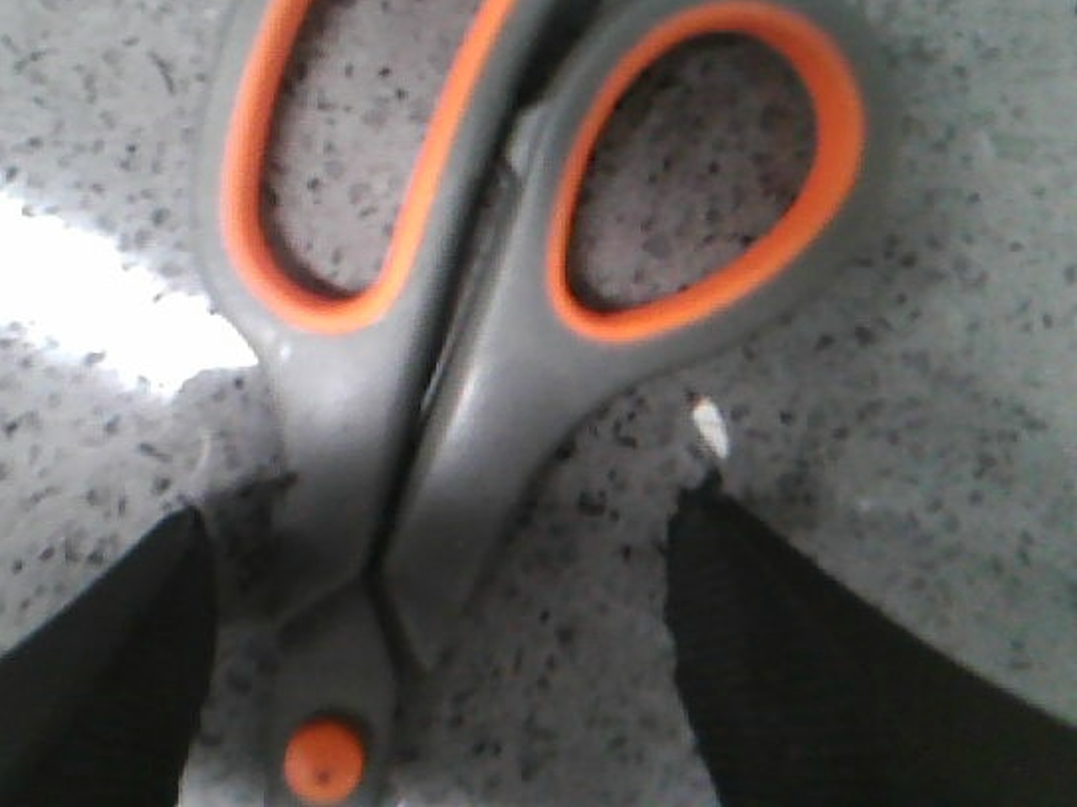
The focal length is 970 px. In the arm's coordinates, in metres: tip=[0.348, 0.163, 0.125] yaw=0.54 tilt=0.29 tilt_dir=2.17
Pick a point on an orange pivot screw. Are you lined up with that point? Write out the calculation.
Orange pivot screw: pixel (320, 758)
Spot straight below the gripper: (455, 567)
Error right in the picture ≈ -0.017 m
Error up in the picture ≈ -0.023 m
Picture right, in the arm's axes = (cos(yaw), sin(yaw)) = (cos(0.54), sin(0.54)) = (0.858, 0.514)
Picture up, in the arm's axes = (-sin(yaw), cos(yaw)) = (-0.514, 0.858)
Move = error right × picture right + error up × picture up = -0.017 × (0.858, 0.514) + (-0.023) × (-0.514, 0.858) = (-0.003, -0.028) m
New position = tip + move = (0.348, 0.163) + (-0.003, -0.028) = (0.345, 0.135) m
Length of the move = √((-0.003)² + (-0.028)²) = 0.028 m
Lined up (within 0.02 m)? 0.028 ≥ 0.02, so no
